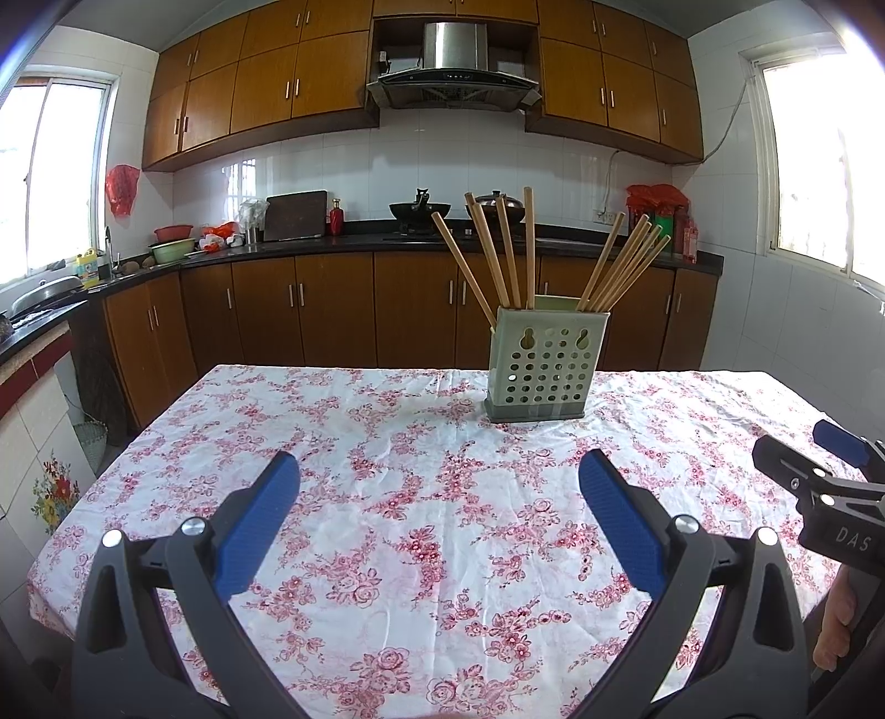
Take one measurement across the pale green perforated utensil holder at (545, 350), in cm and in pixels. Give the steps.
Real size ≈ 14.8 cm
Opposite edges: (540, 420), (554, 296)
Size in the image = √((554 - 540)² + (420 - 296)²) = 125 px
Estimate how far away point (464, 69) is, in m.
1.113
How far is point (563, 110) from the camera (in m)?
1.271
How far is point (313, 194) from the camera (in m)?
1.708
